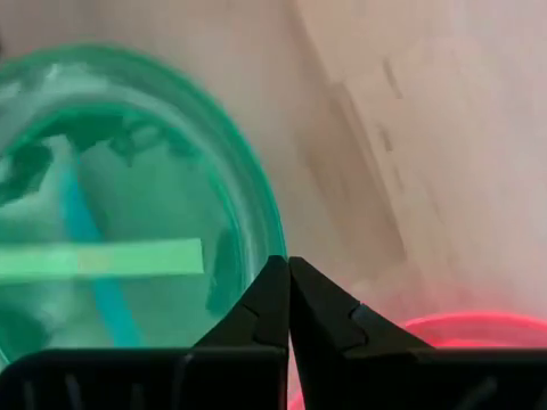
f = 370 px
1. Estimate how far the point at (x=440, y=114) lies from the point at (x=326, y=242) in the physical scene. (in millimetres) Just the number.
63
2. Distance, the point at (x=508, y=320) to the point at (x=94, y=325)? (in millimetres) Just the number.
169
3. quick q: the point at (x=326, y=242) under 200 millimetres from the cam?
yes
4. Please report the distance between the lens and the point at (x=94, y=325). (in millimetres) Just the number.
158
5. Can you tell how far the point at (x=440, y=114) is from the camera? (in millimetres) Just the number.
137
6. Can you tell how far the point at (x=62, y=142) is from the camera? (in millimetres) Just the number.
152
